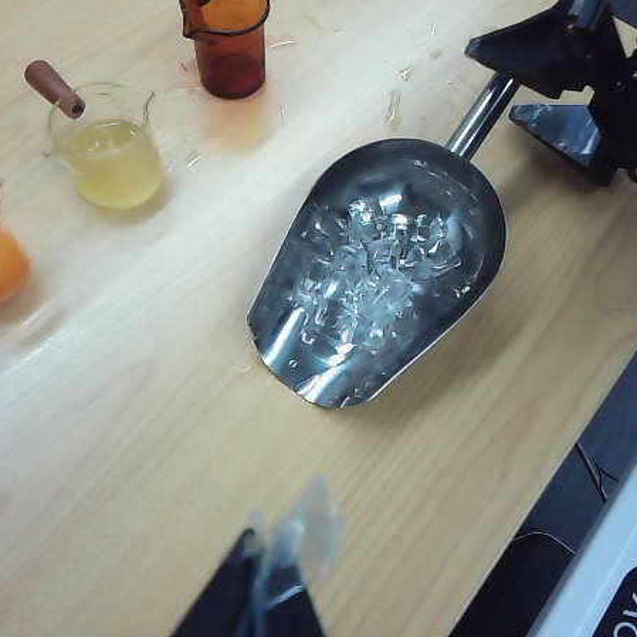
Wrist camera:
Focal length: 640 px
* **tool tip to the scoop at (414, 176) along axis:** 315 millimetres
* **required lateral move for the scoop at (414, 176):** right
